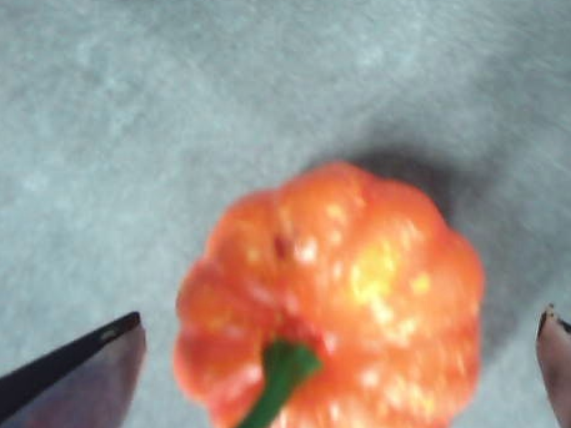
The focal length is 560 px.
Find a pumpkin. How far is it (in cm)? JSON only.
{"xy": [331, 321], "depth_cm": 13.2}
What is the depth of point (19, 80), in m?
0.19
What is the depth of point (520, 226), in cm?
17.5
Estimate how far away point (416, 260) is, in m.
0.13
